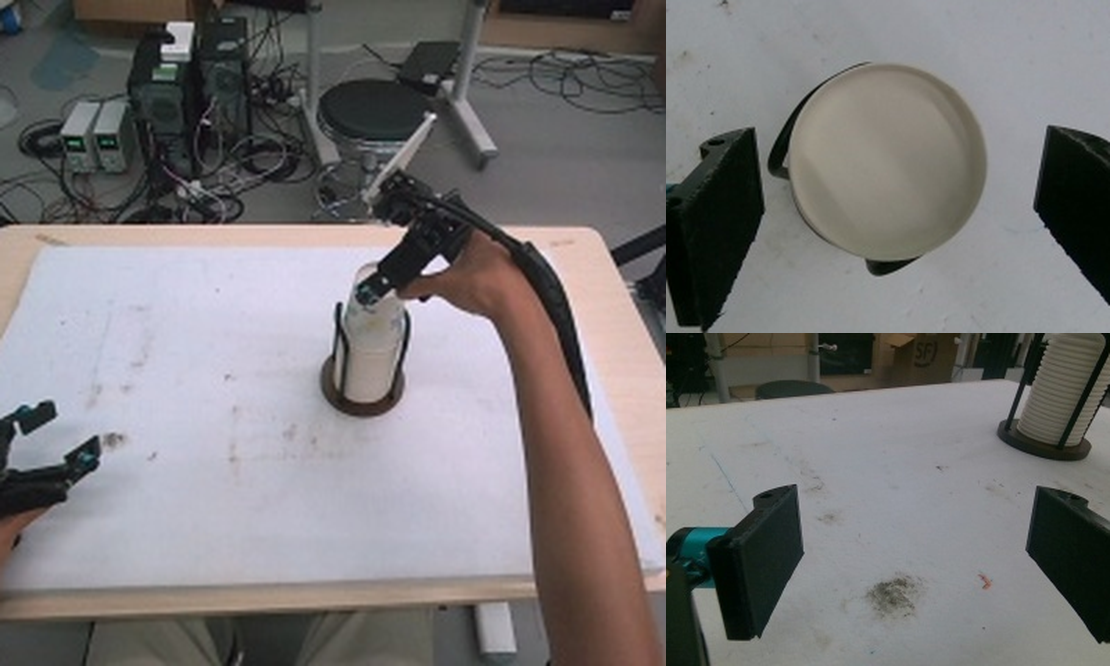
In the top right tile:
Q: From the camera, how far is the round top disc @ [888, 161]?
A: About 11.8 centimeters
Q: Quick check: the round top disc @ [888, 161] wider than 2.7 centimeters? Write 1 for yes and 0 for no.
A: 1
